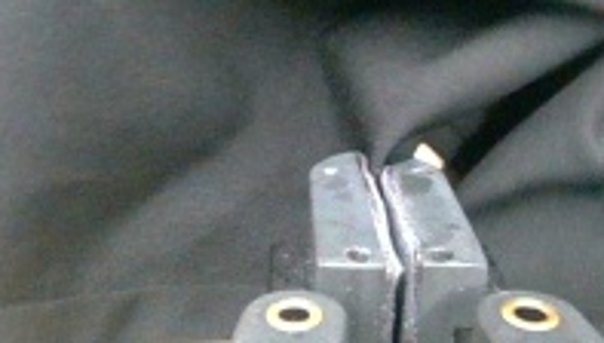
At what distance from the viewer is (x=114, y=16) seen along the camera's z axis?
12.0 cm

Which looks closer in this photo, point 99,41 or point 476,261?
point 476,261

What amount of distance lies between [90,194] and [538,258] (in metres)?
0.08

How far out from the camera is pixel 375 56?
12.5 cm

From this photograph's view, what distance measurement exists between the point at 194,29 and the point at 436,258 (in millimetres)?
70

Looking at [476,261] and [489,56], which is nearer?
[476,261]

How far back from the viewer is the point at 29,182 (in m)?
0.11

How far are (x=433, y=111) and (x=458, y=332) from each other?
0.04m

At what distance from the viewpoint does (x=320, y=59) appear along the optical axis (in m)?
0.13

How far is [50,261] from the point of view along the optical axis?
4.69 inches

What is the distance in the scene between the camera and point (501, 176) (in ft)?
0.39

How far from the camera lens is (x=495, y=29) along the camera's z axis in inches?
4.71

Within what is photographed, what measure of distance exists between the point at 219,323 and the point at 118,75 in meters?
0.05

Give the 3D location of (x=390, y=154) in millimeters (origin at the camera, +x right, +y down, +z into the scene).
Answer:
(15, -3, 110)

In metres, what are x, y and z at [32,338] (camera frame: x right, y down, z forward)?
(-0.046, 0.029, 0.113)

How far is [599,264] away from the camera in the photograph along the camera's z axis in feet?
0.35

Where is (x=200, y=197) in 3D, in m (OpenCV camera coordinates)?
(-0.019, 0.005, 0.125)

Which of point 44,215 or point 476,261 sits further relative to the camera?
point 44,215

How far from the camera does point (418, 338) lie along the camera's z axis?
0.08 metres

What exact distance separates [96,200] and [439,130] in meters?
0.06

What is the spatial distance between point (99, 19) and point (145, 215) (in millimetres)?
37
